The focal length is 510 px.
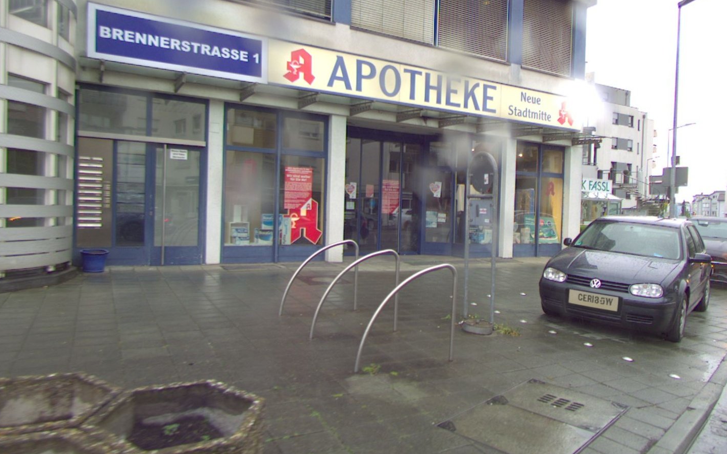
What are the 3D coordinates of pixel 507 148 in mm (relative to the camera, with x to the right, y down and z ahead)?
(3737, -1968, 12999)

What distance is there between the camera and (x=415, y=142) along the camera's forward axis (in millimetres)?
13344

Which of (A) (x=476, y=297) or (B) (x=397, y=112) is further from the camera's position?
(B) (x=397, y=112)

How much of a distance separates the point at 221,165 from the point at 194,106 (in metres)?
1.90

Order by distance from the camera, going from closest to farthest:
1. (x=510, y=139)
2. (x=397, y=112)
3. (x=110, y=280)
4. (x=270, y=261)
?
(x=110, y=280) < (x=270, y=261) < (x=397, y=112) < (x=510, y=139)

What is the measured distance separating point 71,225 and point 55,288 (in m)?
2.04

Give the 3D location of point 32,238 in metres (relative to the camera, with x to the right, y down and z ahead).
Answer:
(-4.36, 0.15, 6.82)

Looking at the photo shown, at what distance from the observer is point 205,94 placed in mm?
9402

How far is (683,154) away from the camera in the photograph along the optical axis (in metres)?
16.2

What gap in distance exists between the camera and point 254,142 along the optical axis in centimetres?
1228

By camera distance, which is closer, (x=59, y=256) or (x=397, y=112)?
(x=59, y=256)

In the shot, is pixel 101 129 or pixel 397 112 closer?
pixel 101 129

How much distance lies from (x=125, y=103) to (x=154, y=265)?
3357 mm

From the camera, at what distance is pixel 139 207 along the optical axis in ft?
30.1

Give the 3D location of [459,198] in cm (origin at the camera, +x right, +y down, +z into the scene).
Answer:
(257, -72, 1338)

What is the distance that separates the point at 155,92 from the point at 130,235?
251cm

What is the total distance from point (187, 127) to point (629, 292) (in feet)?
29.4

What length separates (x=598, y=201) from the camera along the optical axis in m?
31.7

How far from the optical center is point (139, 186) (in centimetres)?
917

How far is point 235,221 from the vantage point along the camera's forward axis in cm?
1015

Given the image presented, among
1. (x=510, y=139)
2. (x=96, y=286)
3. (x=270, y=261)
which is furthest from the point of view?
(x=510, y=139)

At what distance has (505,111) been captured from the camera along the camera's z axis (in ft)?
41.3

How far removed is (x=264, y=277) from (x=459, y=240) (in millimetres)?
6144
